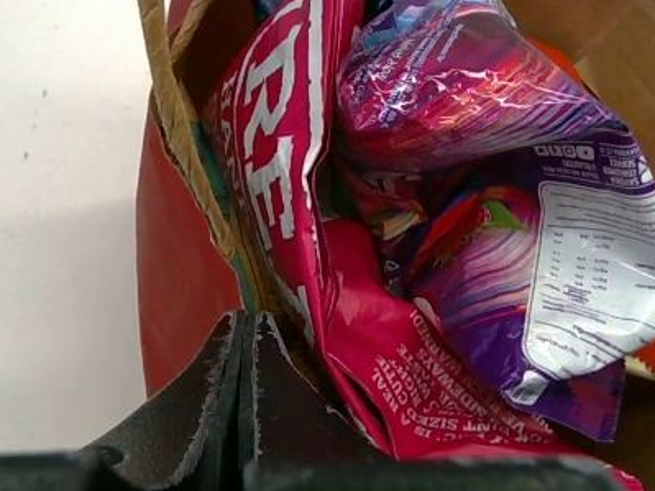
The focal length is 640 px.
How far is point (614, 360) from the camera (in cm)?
14.7
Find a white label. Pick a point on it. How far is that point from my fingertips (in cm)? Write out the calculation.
Where the fingertips would meet: at (249, 318), depth ≈ 14.8 cm
White label: at (608, 293), depth ≈ 15.4 cm
Forward = object depth − fingertip depth = 15.4 − 14.8 = 0.6 cm
Right of the fingertips ≈ 8.6 cm
Down from the fingertips ≈ -0.5 cm
Straight-line distance = √(forward² + right² + down²) = √(0.6² + 8.6² + (-0.5)²) = 8.6 cm
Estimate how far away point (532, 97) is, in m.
0.140
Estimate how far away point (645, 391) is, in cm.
22.1
